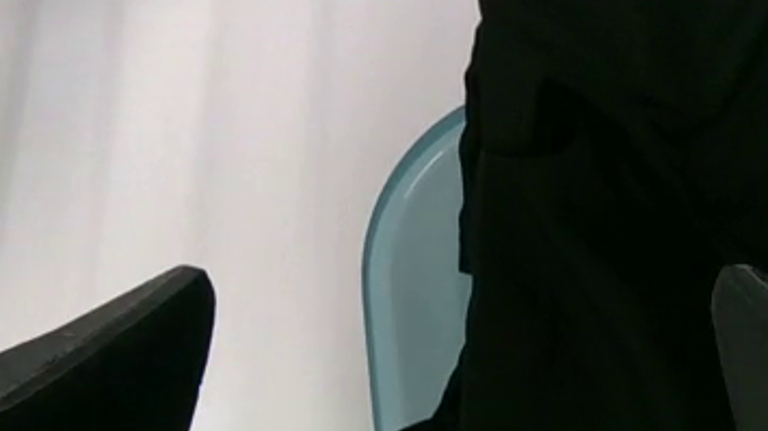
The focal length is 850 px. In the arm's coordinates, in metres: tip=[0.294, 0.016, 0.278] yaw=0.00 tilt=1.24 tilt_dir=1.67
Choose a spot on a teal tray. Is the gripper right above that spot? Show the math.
Teal tray: at (407, 354)
Spot straight below the gripper: (575, 368)
Gap right in the image ≈ -0.080 m
Gap up in the image ≈ 0.015 m
Image right, in the arm's axes = (cos(yaw), sin(yaw)) = (cos(0.00), sin(0.00)) = (1.000, 0.000)
Image up, in the arm's axes = (-sin(yaw), cos(yaw)) = (0.000, 1.000)
Move = gap right · image right + gap up · image up = -0.080 · (1.000, 0.000) + 0.015 · (0.000, 1.000) = (-0.080, 0.015) m
Goal = tip + move = (0.294, 0.016) + (-0.080, 0.015) = (0.214, 0.031) m
Length of the move = √((-0.080)² + 0.015²) = 0.081 m
Lined up (within 0.02 m)? 0.081 ≥ 0.02, so no
